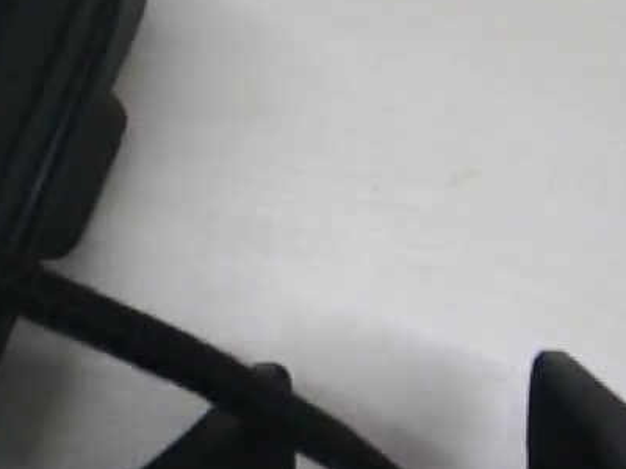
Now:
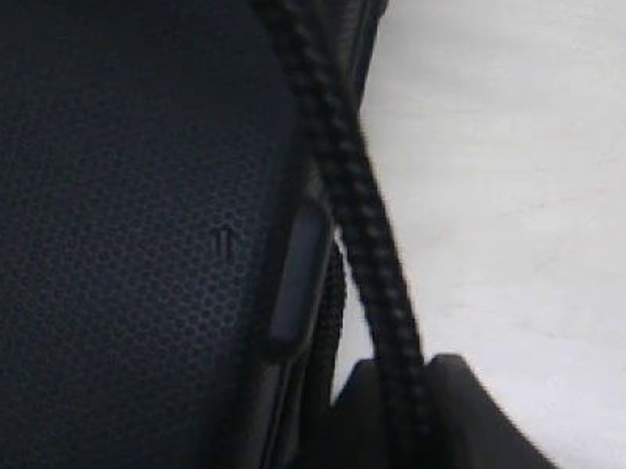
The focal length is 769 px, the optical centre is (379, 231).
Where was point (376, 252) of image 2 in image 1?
moved
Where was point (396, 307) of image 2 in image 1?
moved
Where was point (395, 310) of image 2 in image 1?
moved
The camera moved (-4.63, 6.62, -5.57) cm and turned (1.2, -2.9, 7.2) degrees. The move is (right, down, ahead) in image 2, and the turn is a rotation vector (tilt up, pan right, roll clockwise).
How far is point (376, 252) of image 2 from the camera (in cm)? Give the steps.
Same point in image 1: it moved, so can't triangulate
Estimated depth ≈ 9.5 cm
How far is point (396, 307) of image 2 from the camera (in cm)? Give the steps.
Same point in image 1: it moved, so can't triangulate
Estimated depth ≈ 9.7 cm
